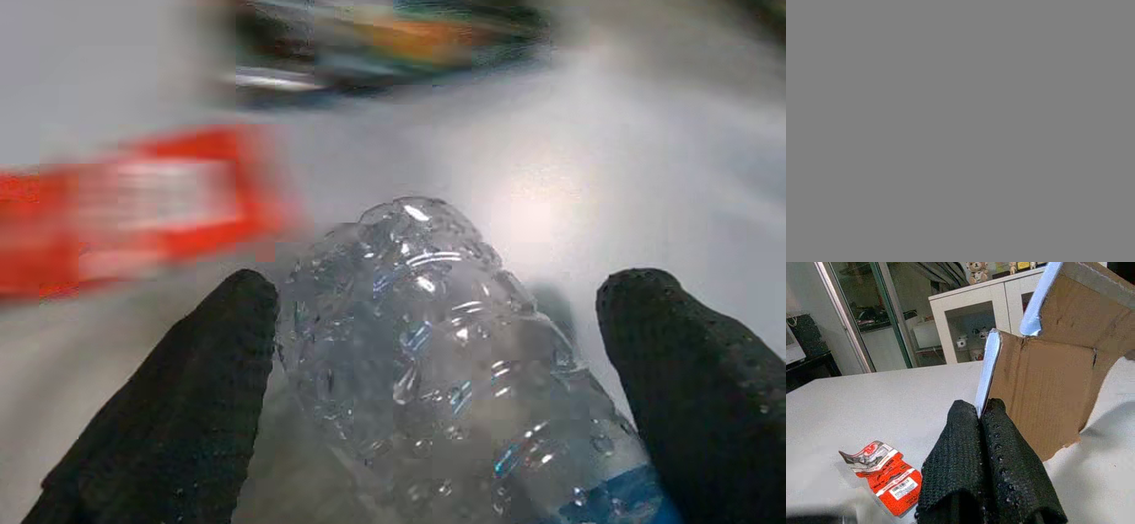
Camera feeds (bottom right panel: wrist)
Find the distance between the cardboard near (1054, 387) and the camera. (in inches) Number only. 6.4
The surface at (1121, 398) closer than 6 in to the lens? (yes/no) No.
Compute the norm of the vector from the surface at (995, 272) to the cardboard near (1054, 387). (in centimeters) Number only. 111.3
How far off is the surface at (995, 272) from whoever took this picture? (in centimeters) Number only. 110.0
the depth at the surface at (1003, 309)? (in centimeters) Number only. 90.1
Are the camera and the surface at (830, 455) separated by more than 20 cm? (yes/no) Yes.
